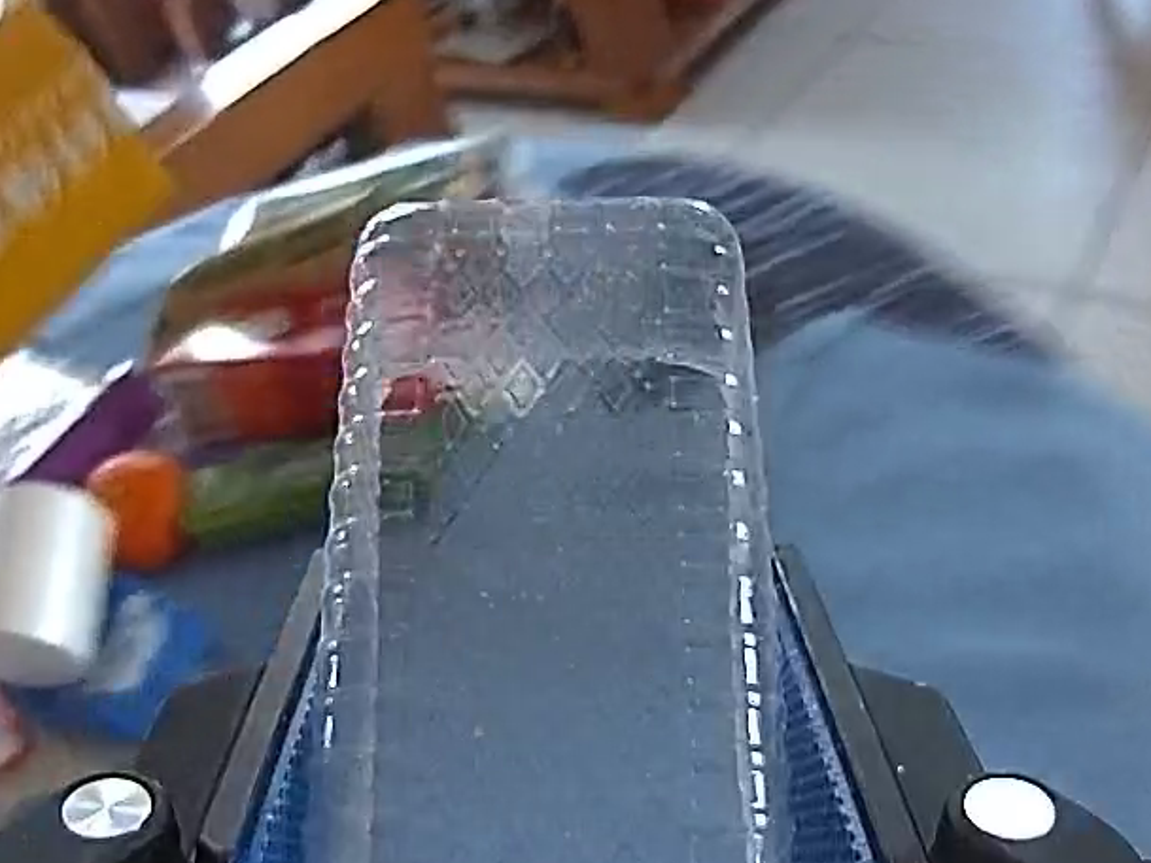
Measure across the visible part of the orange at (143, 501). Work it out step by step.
True size ~ 3.8 cm
Endpoints: (124, 453), (168, 561)
Apparent size = sqrt((168 - 124)**2 + (561 - 453)**2) = 117 px
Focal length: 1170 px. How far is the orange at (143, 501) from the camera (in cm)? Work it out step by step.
Depth = focal length * true size / apparent size = 1170 * 3.8 / 117 = 38.0 cm
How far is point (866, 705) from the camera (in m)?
0.09
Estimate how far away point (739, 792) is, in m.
0.09
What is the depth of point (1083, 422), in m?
0.30
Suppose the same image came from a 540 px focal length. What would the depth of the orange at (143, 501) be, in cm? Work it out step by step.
Depth = focal length * true size / apparent size = 540 * 3.8 / 117 = 17.5 cm
